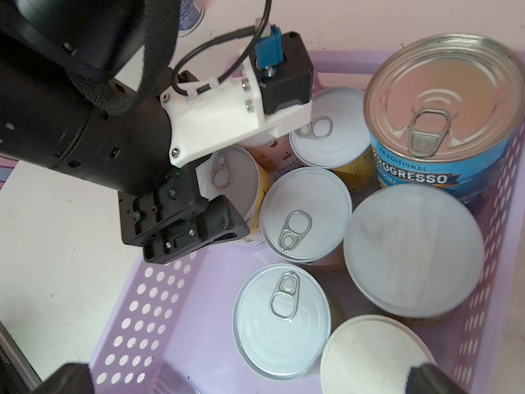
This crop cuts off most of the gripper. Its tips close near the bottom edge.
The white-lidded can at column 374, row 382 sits 128 mm from the gripper's fingertips.
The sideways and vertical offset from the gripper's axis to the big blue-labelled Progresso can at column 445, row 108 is 114 mm right and 45 mm up.
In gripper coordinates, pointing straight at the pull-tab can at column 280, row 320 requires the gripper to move down.
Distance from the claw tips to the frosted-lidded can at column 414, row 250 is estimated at 140 mm.
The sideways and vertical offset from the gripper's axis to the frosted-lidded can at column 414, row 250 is 95 mm right and 25 mm down.
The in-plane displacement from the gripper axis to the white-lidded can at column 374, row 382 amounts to 70 mm right and 87 mm down.
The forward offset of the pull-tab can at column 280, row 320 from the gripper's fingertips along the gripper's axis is 115 mm.
